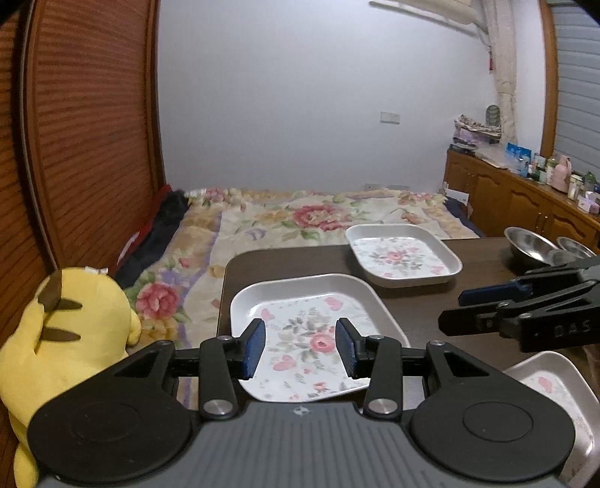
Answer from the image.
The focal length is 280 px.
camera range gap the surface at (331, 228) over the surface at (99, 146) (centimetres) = 49
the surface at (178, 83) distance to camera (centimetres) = 162
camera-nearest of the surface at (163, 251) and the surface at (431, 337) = surface at (431, 337)
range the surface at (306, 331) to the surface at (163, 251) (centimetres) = 71
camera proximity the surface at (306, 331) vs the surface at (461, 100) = surface at (306, 331)
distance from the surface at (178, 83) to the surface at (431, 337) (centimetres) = 222
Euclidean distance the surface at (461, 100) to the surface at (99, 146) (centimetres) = 258
